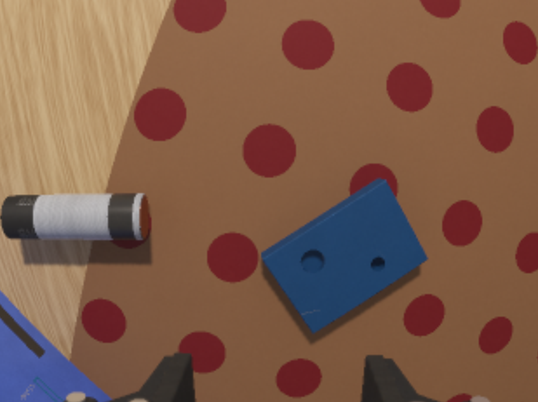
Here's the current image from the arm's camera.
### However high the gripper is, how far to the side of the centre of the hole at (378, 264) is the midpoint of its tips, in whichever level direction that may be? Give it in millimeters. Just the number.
56

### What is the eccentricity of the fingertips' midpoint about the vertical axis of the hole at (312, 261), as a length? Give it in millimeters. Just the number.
27

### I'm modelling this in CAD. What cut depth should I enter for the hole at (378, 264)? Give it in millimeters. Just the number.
6

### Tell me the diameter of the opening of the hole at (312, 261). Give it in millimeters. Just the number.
11

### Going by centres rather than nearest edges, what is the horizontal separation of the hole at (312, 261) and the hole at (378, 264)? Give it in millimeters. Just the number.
32

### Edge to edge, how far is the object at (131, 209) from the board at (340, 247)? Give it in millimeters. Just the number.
54

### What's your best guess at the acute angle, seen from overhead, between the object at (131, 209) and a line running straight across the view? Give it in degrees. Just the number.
1

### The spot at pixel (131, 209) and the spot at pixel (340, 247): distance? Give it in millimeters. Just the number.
95

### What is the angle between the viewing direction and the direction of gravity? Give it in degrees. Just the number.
9

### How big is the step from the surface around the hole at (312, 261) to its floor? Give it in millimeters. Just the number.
5

